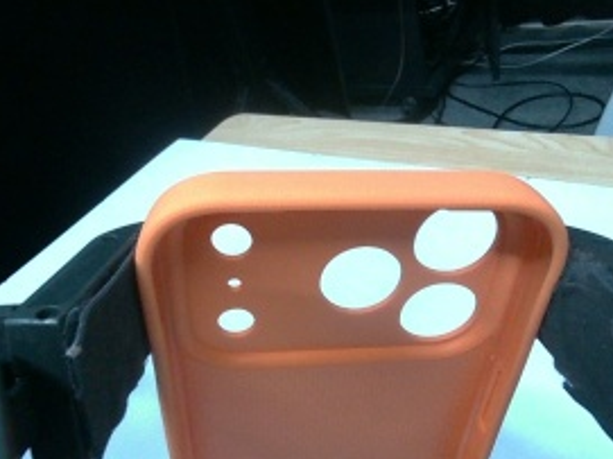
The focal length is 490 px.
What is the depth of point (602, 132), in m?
1.34
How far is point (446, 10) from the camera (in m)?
1.67
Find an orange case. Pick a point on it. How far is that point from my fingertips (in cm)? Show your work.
Where the fingertips would meet: pixel (334, 253), depth ≈ 11.2 cm
Orange case: pixel (324, 403), depth ≈ 10.2 cm
Ahead = object depth - fingertip depth = 10.2 - 11.2 = -1.0 cm
Right of the fingertips ≈ -0.3 cm
Down from the fingertips ≈ 3.1 cm
Total distance = √(ahead² + right² + down²) = √((-1.0)² + (-0.3)² + 3.1²) = 3.3 cm
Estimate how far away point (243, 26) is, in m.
1.42
